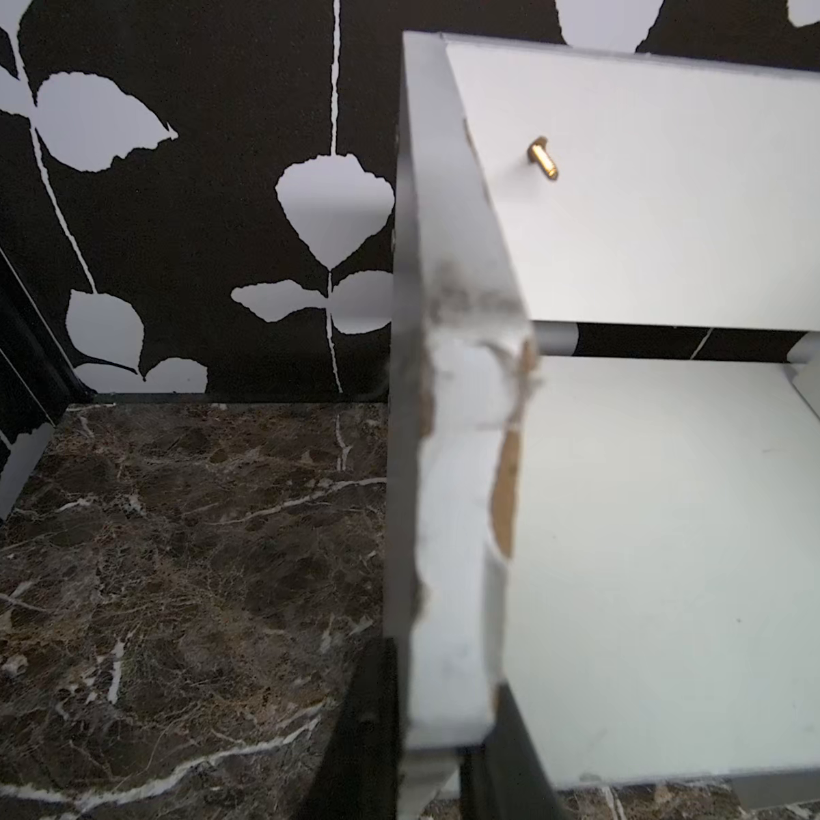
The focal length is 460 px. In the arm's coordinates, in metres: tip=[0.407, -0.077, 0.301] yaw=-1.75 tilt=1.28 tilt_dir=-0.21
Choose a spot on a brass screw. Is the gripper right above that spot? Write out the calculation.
Brass screw: pixel (540, 155)
Going straight down, the gripper lands at: (431, 657)
Offset right in the image ≈ 0.026 m
Offset up in the image ≈ 0.113 m
Image right, in the arm's axes = (cos(yaw), sin(yaw)) = (cos(-1.75), sin(-1.75)) = (-0.178, -0.984)
Image up, in the arm's axes = (-sin(yaw), cos(yaw)) = (0.984, -0.178)
Move = offset right × image right + offset up × image up = 0.026 × (-0.178, -0.984) + 0.113 × (0.984, -0.178) = (0.107, -0.046) m
Target = tip + move = (0.407, -0.077) + (0.107, -0.046) = (0.514, -0.123) m
Distance to move = √(0.107² + (-0.046)²) = 0.116 m
Lined up (within 0.02 m)? 0.116 ≥ 0.02, so no
